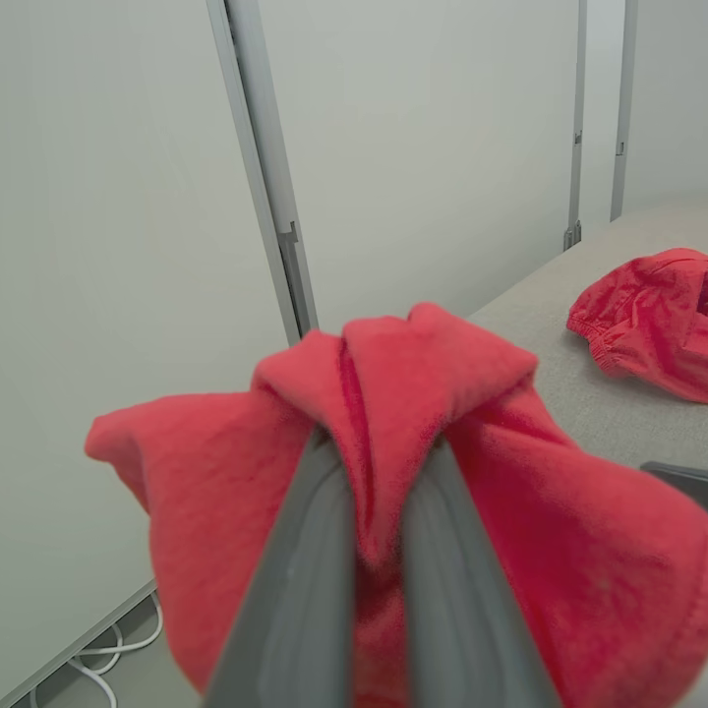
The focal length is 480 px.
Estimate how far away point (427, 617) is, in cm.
5.6
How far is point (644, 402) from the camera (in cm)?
46.8
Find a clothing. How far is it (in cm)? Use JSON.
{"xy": [657, 316], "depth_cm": 47.3}
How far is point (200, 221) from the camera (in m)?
0.646
